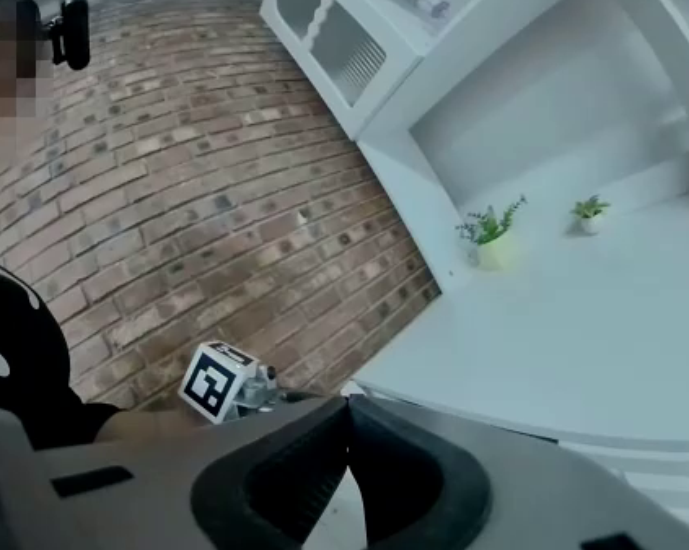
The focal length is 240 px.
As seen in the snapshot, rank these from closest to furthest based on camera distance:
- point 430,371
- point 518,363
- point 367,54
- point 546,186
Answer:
point 518,363 → point 430,371 → point 367,54 → point 546,186

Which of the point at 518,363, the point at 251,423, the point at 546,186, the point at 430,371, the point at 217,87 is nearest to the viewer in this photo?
the point at 251,423

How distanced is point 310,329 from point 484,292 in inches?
17.22

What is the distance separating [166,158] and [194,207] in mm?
165

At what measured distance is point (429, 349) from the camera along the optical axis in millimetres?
449

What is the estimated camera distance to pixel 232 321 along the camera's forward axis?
53.5cm

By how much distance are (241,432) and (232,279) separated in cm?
53.8

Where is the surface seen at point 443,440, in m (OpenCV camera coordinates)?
(0.030, 0.051, 0.064)

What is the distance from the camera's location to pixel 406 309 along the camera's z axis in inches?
30.23

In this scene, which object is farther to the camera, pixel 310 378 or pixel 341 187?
pixel 341 187

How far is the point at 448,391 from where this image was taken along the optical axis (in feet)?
1.01

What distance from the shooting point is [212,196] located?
0.57m

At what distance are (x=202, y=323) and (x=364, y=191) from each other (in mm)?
613

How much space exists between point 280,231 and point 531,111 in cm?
76.6

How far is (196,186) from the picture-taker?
0.55 meters

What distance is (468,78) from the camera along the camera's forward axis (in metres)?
0.57

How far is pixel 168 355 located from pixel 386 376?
46.1 cm

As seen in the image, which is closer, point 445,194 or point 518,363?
point 518,363

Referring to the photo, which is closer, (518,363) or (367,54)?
(518,363)

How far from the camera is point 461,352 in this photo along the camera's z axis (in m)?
0.38

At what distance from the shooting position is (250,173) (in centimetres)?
62.5

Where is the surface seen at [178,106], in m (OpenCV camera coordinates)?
(-0.485, -0.490, 0.557)

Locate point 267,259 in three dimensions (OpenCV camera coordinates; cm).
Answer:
(-19.2, -3.9, 60.4)
